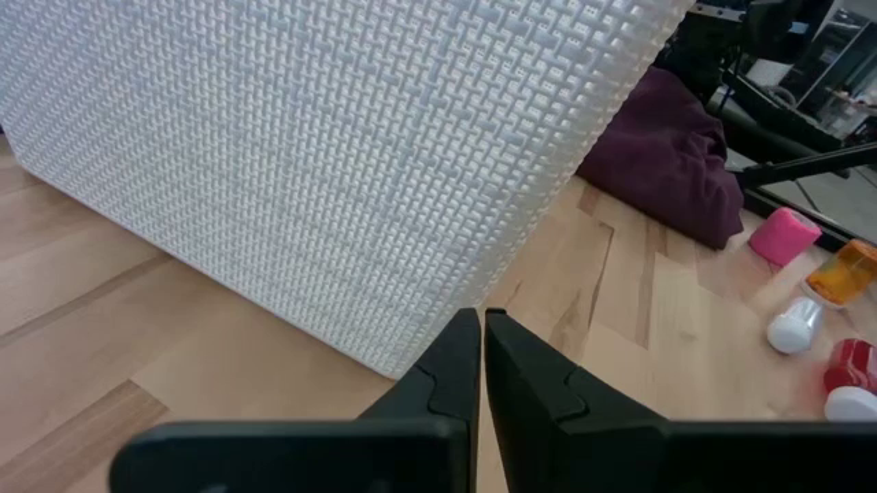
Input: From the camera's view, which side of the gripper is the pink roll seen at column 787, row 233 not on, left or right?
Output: Left.
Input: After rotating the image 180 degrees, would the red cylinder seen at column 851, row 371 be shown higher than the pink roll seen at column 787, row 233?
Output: Yes.
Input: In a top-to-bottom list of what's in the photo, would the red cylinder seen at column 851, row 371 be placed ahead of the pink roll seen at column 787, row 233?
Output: No.
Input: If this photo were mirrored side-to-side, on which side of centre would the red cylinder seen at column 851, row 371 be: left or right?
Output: Left.
